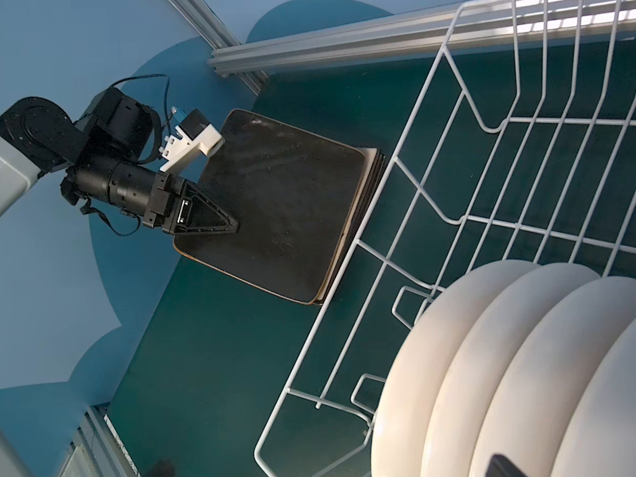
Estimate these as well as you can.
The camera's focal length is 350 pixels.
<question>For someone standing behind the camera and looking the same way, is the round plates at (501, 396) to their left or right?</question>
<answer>right</answer>
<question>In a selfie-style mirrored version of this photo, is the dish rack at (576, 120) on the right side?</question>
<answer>no</answer>
